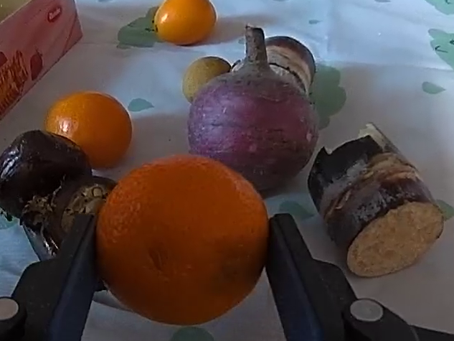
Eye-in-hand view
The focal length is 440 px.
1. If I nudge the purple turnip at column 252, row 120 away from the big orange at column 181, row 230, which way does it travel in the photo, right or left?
right
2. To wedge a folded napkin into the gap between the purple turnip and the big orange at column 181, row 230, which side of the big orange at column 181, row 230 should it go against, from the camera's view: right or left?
right
